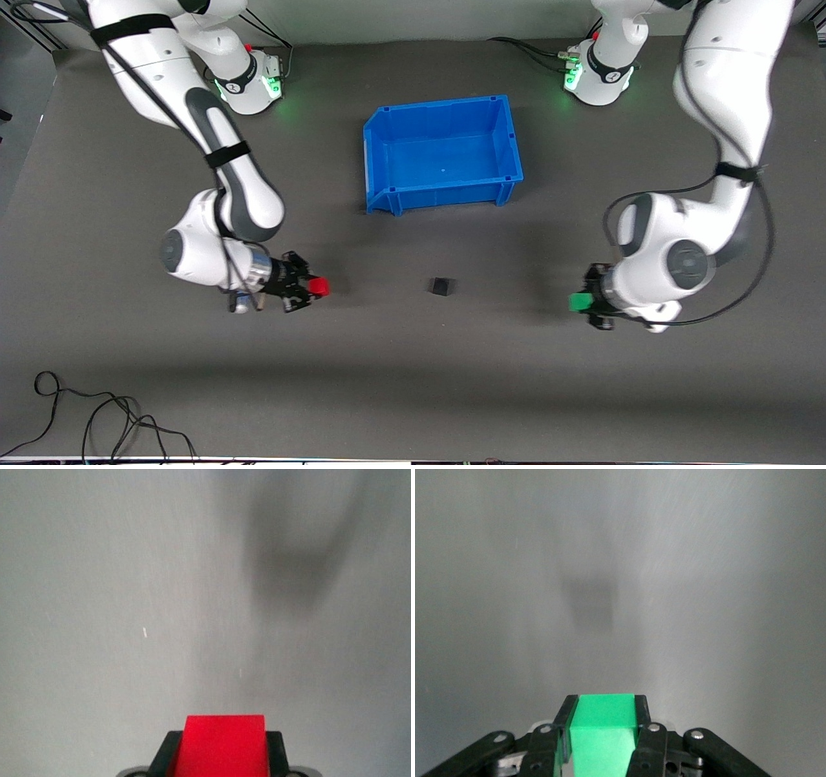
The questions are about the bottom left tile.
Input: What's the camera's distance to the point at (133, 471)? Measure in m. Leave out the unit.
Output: 0.181
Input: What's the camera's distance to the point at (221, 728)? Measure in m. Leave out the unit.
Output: 0.147
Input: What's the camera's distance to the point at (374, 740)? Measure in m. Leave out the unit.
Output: 0.255
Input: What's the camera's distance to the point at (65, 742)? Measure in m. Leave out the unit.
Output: 0.301
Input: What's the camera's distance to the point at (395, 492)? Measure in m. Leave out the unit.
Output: 0.167
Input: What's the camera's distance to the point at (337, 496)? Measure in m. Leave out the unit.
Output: 0.172
